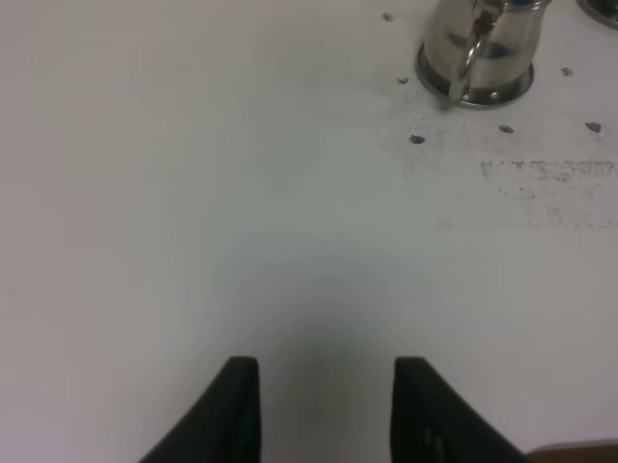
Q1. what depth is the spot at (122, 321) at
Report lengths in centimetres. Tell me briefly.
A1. That's 35.7 cm.

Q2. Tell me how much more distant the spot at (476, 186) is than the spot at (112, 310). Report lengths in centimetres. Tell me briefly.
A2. Roughly 6.3 cm.

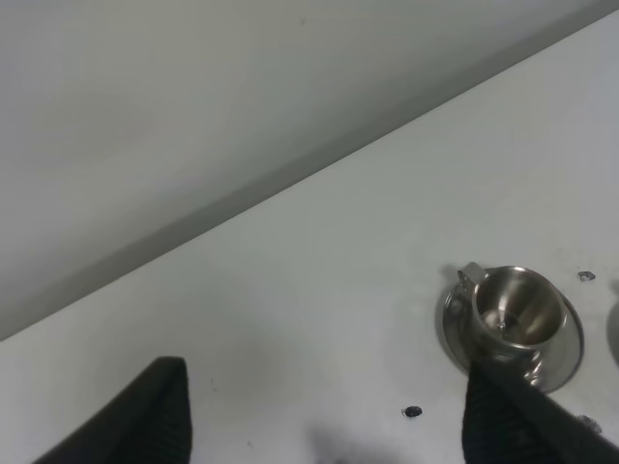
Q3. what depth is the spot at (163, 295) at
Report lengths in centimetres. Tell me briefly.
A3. That's 42.7 cm.

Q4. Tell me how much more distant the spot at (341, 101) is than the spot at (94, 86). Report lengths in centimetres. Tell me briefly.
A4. Roughly 16.0 cm.

